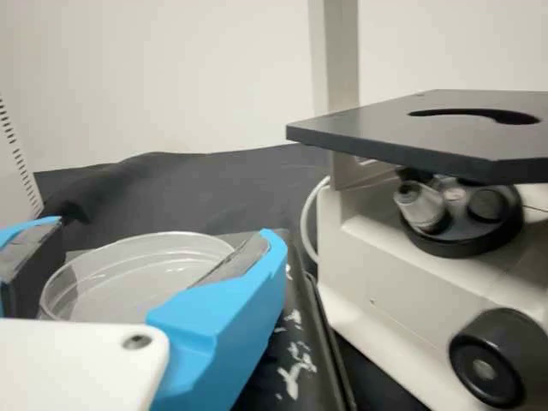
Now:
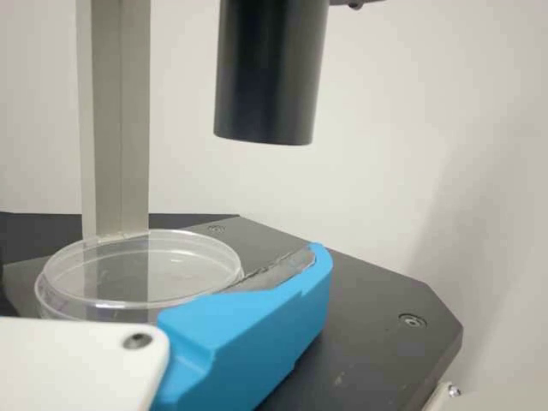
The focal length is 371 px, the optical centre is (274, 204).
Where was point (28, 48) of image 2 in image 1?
[210, 55]
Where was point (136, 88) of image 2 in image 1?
[354, 31]
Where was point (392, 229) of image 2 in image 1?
out of view
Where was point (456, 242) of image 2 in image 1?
out of view
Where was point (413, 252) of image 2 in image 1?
out of view
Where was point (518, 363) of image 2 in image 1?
out of view
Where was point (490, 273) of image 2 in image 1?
out of view
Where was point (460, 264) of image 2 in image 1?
out of view
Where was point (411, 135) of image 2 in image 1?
out of view
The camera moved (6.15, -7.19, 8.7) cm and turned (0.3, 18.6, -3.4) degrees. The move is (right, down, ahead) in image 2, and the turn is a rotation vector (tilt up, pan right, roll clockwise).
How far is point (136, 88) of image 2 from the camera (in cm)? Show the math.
Match in image 1: (354, 31)
Lens distortion: small
Corrected for the turn = (354, 31) rotated by (-0.3, -18.6, 3.4) degrees = (242, 38)
Parallax in x = 242 - 136 = 106 px
Pixels from centre = 242 - 274 = -32 px
Depth = (focal length · move right - pixels from centre · move ahead) / parallax = (371 · 6.15 - (-32) · 8.7) / 106 = (2281.65 - (-278.4)) / 106 = 2560.05 / 106 = 24.2 cm
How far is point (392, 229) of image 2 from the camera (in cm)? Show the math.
Match in image 1: out of view, so can't triangulate
Estimated depth ≈ 38.1 cm
